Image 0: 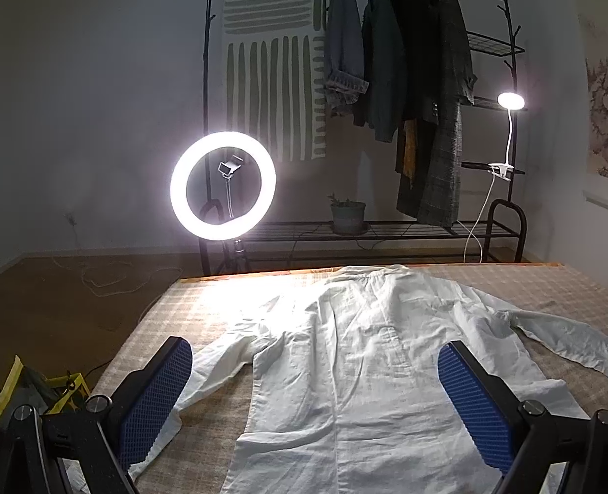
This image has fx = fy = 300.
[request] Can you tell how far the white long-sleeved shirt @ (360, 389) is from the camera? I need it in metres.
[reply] 0.354 metres
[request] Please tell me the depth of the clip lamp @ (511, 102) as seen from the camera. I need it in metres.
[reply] 0.815 metres
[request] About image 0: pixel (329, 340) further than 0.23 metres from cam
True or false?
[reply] true
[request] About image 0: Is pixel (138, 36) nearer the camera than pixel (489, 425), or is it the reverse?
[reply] pixel (489, 425)
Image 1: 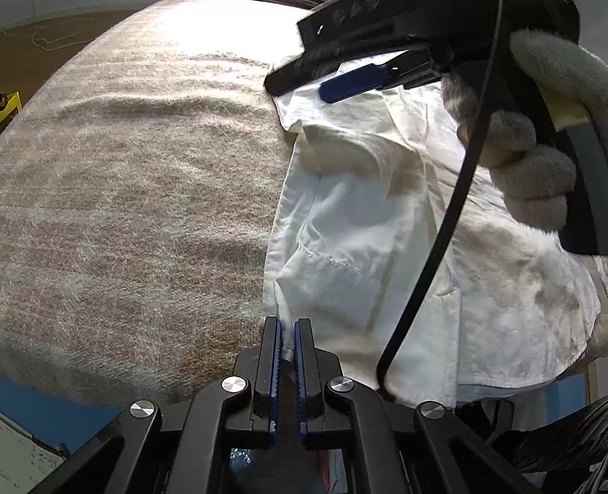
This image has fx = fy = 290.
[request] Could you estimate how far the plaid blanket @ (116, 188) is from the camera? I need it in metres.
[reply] 0.153 metres
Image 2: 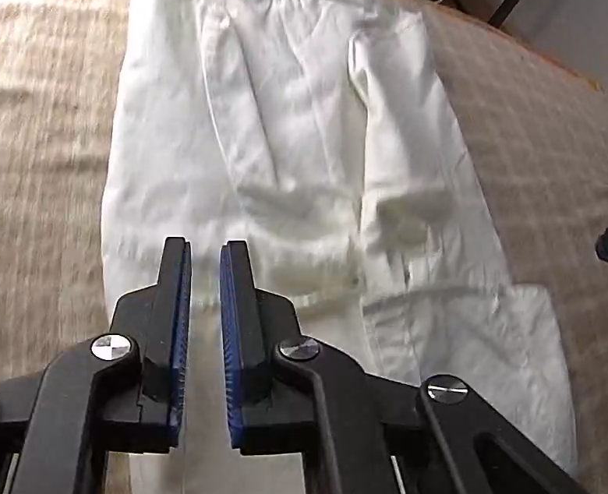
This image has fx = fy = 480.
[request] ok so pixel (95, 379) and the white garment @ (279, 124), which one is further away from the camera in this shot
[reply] the white garment @ (279, 124)
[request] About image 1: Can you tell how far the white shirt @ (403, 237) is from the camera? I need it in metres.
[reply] 0.167 metres
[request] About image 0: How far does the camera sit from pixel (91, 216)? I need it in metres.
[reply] 1.606 metres
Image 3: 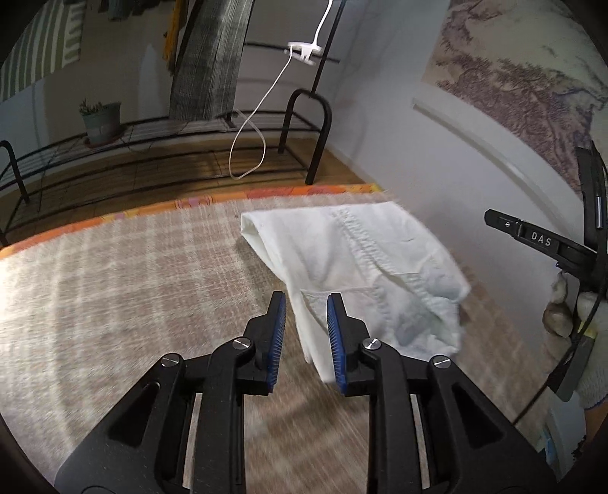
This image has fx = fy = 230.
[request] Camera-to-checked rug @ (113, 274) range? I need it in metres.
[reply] 0.183 metres
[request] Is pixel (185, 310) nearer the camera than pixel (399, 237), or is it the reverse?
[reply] pixel (185, 310)
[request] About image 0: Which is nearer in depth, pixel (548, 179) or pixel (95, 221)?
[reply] pixel (548, 179)
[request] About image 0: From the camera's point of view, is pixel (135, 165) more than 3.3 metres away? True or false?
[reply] false
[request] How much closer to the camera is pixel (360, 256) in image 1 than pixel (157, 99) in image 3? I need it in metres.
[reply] 0.587 metres
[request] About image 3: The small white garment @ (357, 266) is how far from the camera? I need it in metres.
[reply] 0.259 metres
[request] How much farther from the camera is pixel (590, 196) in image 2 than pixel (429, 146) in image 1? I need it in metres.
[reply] 0.182 metres
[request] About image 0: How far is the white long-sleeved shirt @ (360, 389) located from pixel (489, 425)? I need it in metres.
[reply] 0.314 metres
